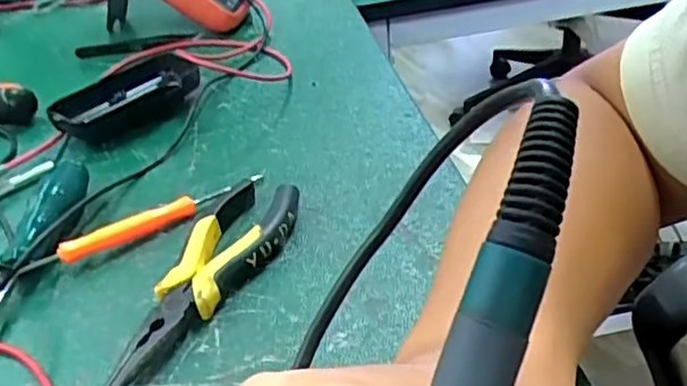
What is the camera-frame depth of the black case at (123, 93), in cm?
49.7
